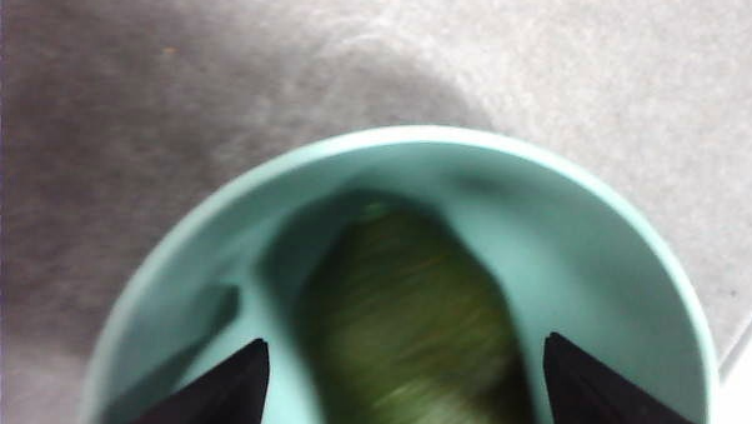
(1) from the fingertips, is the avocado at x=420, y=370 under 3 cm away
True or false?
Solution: true
